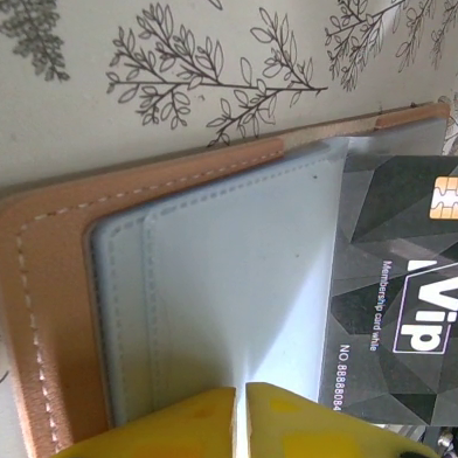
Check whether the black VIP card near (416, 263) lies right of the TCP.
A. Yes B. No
A
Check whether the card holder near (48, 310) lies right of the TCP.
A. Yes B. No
B
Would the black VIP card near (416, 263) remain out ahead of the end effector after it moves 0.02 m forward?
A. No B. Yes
B
